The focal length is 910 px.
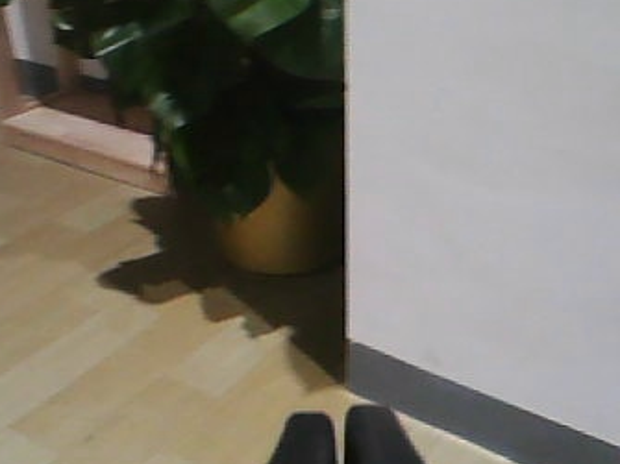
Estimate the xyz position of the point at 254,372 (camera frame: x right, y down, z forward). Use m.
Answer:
(-0.098, 0.254, 1.647)

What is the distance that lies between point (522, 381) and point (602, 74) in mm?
491

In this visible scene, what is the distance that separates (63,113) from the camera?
2.60 m

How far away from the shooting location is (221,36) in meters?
1.55

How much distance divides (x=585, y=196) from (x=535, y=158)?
0.266ft

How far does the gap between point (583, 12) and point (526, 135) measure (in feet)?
0.58

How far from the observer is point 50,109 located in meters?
2.62

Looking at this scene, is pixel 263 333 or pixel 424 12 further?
pixel 263 333

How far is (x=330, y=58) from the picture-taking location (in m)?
1.44

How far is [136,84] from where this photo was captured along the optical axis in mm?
1538

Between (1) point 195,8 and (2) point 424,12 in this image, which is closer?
(2) point 424,12

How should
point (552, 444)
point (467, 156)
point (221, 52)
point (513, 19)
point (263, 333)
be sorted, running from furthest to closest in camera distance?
1. point (263, 333)
2. point (221, 52)
3. point (552, 444)
4. point (467, 156)
5. point (513, 19)

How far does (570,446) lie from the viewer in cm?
134.6

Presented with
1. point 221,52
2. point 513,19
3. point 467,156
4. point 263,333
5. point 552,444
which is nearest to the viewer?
point 513,19

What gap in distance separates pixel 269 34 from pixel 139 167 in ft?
3.29

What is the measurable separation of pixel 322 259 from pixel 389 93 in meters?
0.68

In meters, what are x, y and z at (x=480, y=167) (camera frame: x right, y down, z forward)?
(0.233, -0.088, 1.246)

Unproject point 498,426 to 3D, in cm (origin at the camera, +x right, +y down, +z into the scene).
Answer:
(29.5, 30.4, 142.1)

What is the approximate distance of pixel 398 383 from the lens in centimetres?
152.2

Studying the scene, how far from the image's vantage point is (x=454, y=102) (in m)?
1.23

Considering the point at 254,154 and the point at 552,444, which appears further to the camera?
the point at 254,154

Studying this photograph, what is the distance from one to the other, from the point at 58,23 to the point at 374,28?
2.468ft

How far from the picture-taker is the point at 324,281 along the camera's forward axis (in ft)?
6.25
